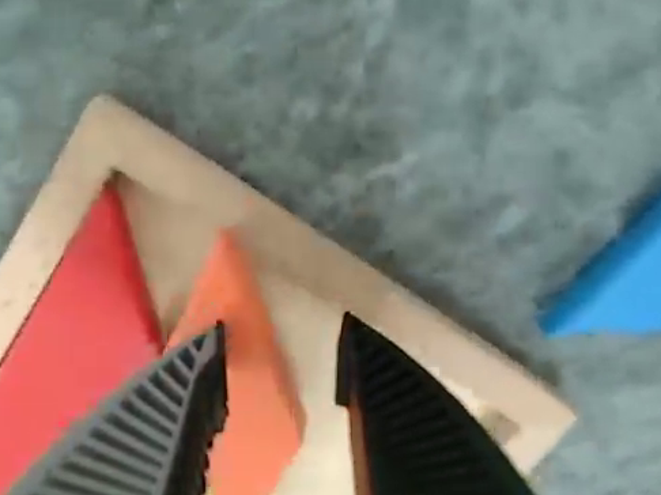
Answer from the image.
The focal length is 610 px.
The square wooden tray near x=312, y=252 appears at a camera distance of 12 cm.
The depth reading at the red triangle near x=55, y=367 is 13 cm.
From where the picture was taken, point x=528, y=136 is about 13 cm away.
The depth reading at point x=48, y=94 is 12 cm.
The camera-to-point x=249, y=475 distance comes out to 14 cm.
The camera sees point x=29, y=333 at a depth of 12 cm.
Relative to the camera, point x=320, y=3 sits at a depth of 12 cm.
